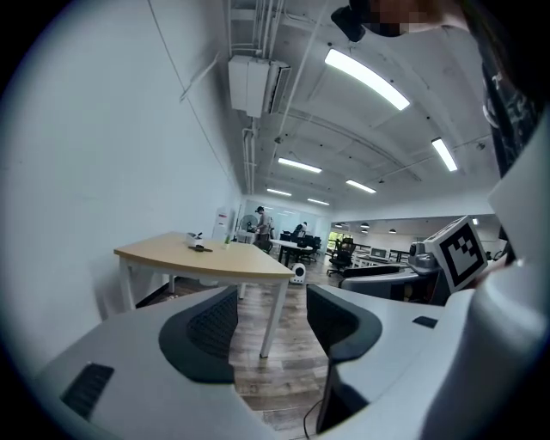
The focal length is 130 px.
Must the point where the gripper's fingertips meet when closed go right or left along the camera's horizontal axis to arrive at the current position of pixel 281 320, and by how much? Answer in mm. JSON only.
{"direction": "right", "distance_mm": 74}

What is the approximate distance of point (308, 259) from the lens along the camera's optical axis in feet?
15.814

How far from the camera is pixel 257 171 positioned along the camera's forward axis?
5802 millimetres

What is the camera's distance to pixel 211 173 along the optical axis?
229.2 centimetres

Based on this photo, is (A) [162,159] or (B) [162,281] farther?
(B) [162,281]

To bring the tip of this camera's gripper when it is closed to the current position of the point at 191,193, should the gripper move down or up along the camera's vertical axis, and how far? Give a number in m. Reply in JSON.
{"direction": "up", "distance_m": 0.455}

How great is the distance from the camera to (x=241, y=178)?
17.590 feet

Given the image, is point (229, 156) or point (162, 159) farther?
point (229, 156)

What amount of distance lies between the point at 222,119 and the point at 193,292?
2.910 m

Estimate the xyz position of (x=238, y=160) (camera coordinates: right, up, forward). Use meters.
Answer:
(-1.251, 2.136, 4.202)

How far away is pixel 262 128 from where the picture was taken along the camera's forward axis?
3299 mm

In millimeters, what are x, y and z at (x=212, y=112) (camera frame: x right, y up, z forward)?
(-948, 1684, 1535)

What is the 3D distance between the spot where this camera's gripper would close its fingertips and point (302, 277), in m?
2.654

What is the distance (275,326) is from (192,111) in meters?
2.262

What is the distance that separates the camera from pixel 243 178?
5551mm

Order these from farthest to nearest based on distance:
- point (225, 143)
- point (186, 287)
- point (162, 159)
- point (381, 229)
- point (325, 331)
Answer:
point (381, 229)
point (225, 143)
point (186, 287)
point (162, 159)
point (325, 331)

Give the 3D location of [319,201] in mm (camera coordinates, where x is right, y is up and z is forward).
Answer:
(2074, 915, 5770)

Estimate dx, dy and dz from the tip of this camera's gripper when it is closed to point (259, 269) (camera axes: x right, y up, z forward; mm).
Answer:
(-94, -236, 639)

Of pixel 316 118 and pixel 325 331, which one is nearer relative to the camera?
pixel 325 331

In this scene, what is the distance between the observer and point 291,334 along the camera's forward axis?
1.060 meters

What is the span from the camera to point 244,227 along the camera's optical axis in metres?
5.475

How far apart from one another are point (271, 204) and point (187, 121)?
4659 mm

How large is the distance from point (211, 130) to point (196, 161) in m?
0.664

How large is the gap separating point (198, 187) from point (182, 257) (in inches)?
62.92

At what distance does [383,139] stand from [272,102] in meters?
2.711

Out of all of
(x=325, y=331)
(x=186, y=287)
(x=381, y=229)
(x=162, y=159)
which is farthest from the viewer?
(x=381, y=229)

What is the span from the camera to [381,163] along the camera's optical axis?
11.004ft
